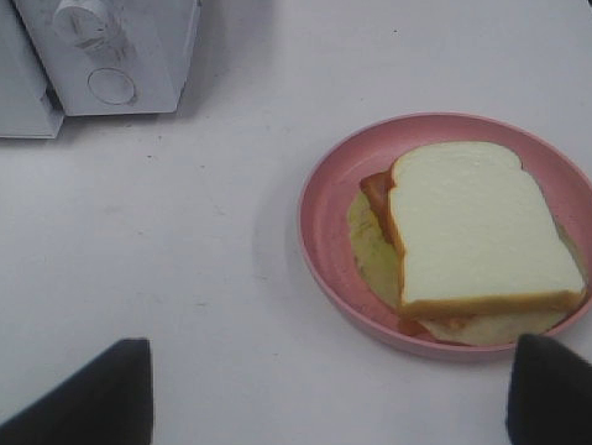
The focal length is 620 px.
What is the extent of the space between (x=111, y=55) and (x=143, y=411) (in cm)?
41.7

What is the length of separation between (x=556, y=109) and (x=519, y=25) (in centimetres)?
13.0

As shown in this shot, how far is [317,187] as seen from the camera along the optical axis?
45.5 cm

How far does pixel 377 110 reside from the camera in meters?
0.539

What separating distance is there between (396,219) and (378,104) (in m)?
0.184

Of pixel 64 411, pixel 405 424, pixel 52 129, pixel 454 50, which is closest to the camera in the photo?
pixel 64 411

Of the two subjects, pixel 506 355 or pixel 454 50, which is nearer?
pixel 506 355

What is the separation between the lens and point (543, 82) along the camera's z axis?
55.3cm

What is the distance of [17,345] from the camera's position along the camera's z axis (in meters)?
0.412

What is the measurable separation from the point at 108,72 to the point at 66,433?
44.9 cm

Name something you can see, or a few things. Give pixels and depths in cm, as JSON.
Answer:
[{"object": "whole white-bread sandwich", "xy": [473, 239], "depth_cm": 37.9}]

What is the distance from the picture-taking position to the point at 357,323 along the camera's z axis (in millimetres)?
384

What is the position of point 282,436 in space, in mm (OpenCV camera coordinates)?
(-8, 124, 360)

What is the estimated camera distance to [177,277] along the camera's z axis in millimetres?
438

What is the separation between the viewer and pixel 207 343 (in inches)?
15.85

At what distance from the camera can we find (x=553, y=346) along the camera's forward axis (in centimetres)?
10.8

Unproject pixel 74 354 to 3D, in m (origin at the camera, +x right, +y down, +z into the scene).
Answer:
(-0.141, 0.084, 0.405)

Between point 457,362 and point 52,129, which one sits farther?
point 52,129
